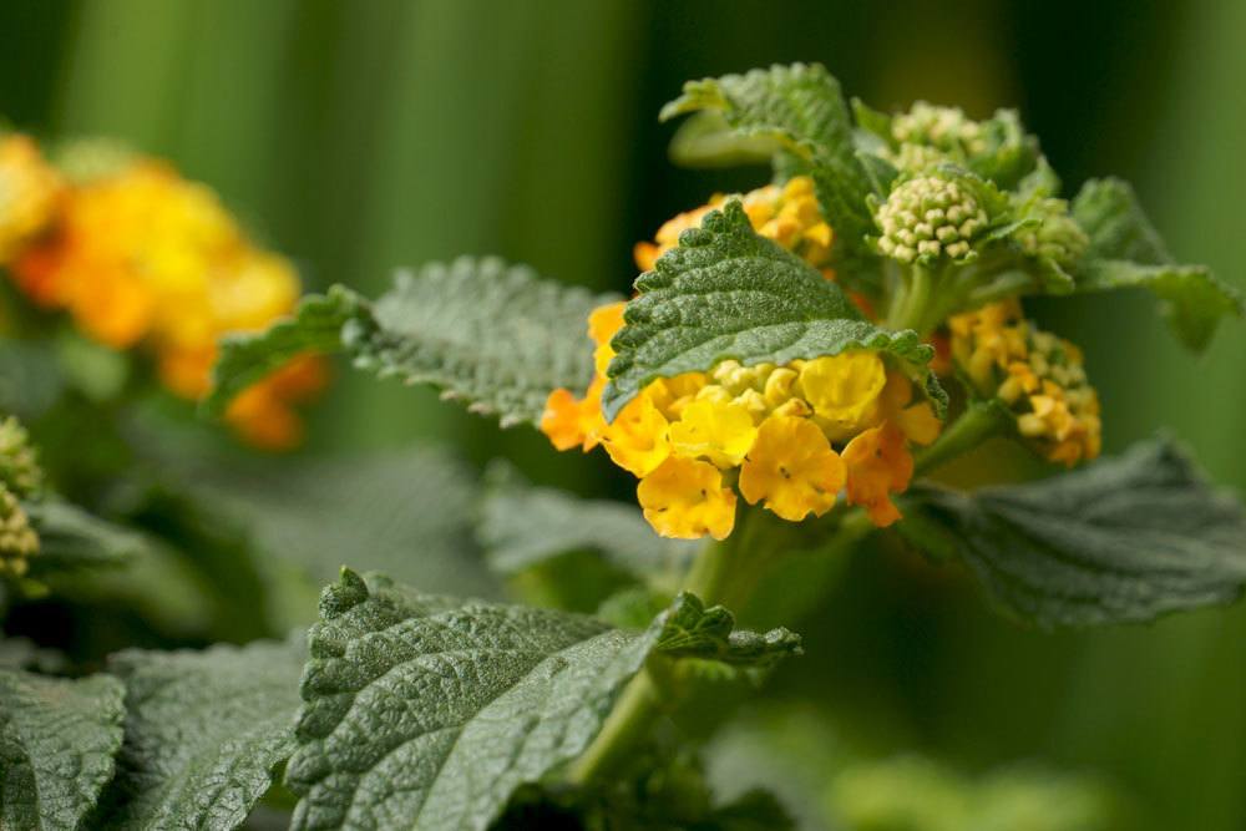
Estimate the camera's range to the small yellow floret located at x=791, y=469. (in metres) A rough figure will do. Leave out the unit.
0.16

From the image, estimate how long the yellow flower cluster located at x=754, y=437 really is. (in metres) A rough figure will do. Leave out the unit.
0.03

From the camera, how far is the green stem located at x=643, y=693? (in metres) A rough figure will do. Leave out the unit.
0.18

